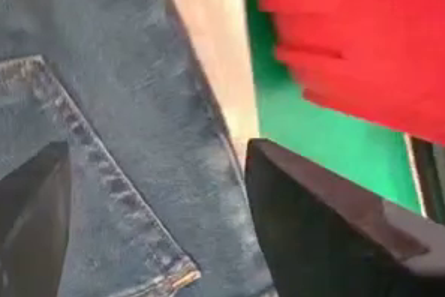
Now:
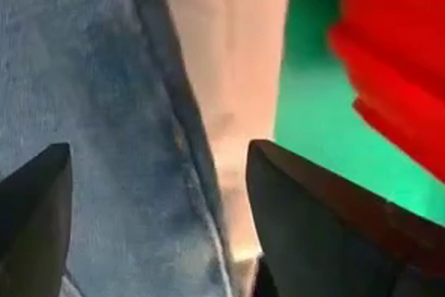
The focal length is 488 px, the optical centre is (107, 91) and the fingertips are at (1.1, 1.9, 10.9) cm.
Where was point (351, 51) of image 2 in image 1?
[295, 55]
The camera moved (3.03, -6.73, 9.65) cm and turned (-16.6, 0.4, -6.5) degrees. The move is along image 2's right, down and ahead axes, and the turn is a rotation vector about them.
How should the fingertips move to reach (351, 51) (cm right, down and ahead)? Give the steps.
Same point in image 1: (295, 55)
Lens distortion: small
Corrected for the turn = (295, 55) rotated by (16.6, -0.4, 6.5) degrees = (314, -70)
Shift in y = -70 - 51 = -121 px
Pixels from centre = -70 - 91 = -161 px
Depth = (focal length * move down - pixels from centre * move ahead) / shift = (488 * (-6.73) - (-161) * 9.65) / (-121) = (-3284.24 - (-1553.65)) / (-121) = -1730.59 / (-121) = 14.3 cm
Right of the camera = (x - centre x) * depth / focal length = (351 - 107) * 14.3 / 488 = 7.2 cm
Down from the camera = (y - centre y) * depth / focal length = (51 - 91) * 14.3 / 488 = -1.2 cm
From the fingertips = (right, down, depth) - fingertips = (7.2, -1.2, 14.3) - (1.1, 1.9, 10.9) = (6.1, -3.1, 3.4) cm
Between the fingers? no
